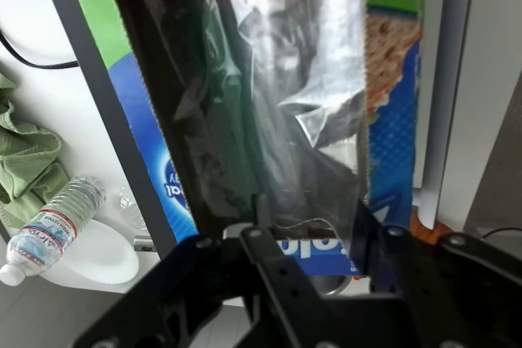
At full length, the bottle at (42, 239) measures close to 19.5 cm.
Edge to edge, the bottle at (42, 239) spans 5.9 cm.
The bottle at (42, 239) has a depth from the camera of 45.9 cm.
